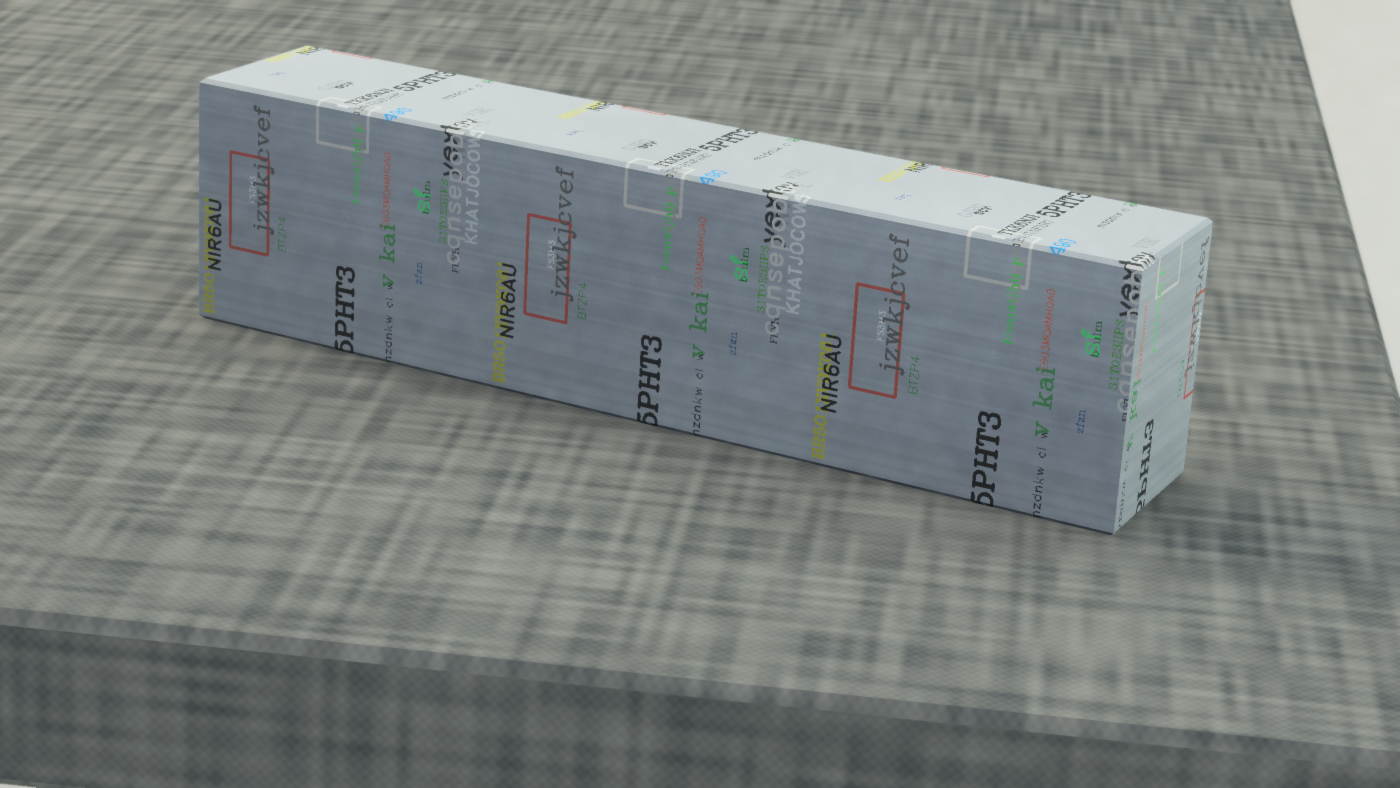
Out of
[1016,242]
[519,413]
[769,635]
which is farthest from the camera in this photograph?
[519,413]

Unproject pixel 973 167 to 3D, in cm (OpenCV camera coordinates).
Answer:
(6.5, -5.4, 73.5)

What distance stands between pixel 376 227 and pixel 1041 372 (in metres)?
0.133

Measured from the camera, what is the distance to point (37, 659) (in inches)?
18.46

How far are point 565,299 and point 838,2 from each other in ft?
1.170

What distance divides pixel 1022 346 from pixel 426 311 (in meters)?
0.119

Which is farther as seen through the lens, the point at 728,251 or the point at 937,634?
the point at 728,251

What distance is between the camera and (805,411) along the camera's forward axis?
0.542m

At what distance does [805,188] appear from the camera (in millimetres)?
536

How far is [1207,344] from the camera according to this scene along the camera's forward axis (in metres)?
0.620

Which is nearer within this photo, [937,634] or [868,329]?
[937,634]

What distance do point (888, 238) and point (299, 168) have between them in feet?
0.397

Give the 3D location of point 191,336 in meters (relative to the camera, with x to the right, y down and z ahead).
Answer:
(-0.097, -0.011, 0.590)

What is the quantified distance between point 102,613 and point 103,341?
0.125 metres

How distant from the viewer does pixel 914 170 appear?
55.1cm

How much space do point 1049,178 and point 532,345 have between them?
0.205m

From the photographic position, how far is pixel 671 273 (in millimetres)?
547

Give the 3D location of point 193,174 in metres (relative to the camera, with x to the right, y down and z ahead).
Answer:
(-0.114, -0.049, 0.693)

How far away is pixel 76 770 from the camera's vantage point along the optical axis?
474 mm

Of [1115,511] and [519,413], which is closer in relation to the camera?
[1115,511]

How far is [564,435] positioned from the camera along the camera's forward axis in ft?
1.809

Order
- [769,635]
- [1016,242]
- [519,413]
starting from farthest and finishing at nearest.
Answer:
[519,413] → [1016,242] → [769,635]

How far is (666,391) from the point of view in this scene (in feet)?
1.818
